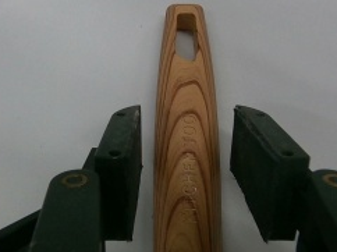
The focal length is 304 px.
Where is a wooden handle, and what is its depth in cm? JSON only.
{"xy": [186, 146], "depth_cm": 10.6}
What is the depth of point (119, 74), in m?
0.13
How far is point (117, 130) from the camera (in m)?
0.08
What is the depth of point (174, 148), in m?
0.11
